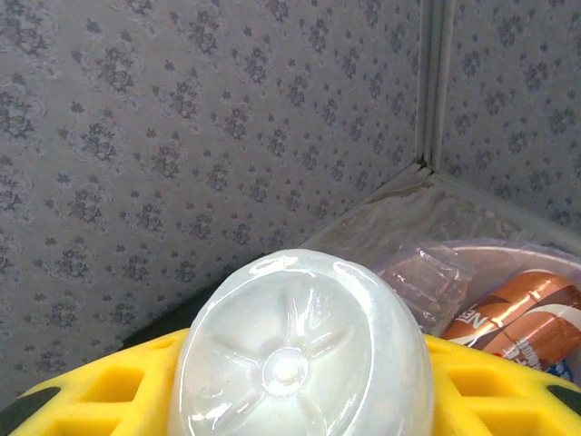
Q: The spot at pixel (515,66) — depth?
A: 60.1 cm.
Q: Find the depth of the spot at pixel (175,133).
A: 47.8 cm.
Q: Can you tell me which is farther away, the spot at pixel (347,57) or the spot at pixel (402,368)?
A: The spot at pixel (347,57).
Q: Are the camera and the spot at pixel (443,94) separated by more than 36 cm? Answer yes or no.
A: Yes.
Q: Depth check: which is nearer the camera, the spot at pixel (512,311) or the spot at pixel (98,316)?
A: The spot at pixel (512,311).
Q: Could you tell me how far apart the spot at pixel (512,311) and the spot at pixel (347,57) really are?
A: 48.6 cm.
